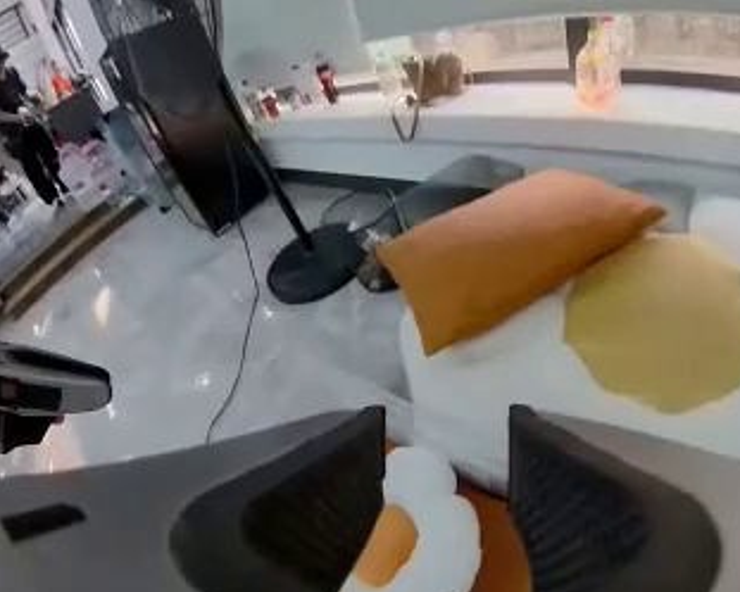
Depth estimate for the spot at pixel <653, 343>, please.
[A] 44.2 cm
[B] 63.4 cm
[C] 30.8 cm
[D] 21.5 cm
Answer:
A
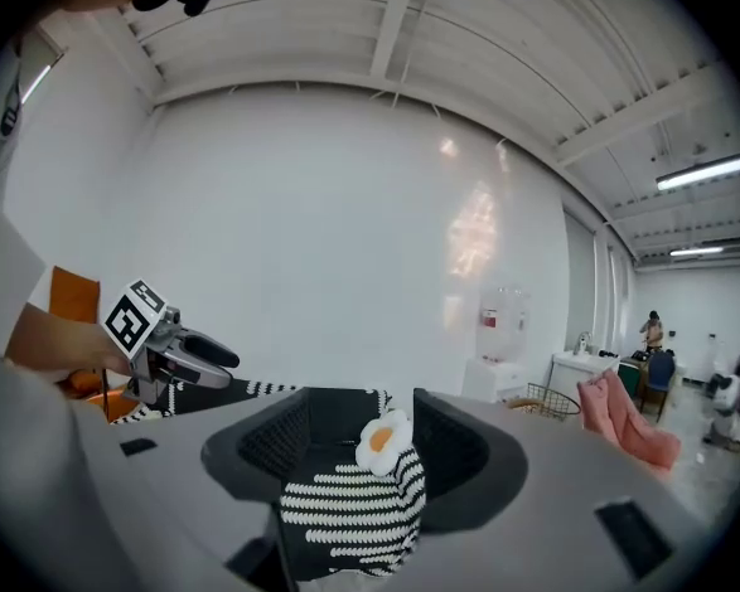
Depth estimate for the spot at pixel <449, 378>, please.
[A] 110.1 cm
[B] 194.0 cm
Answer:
A
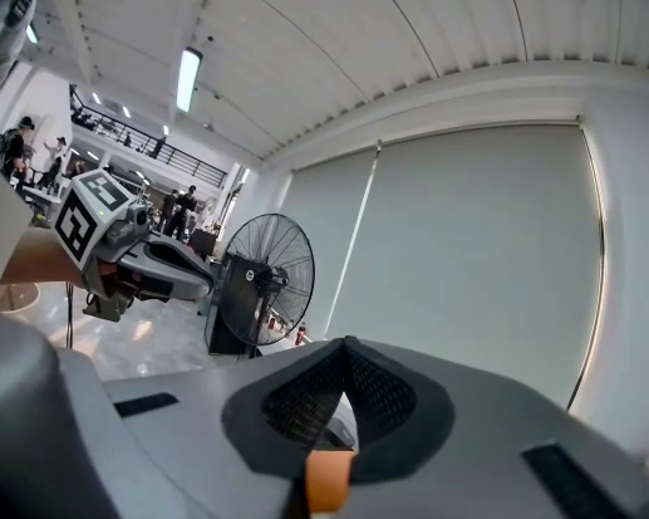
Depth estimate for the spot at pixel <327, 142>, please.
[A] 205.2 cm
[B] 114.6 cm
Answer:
A
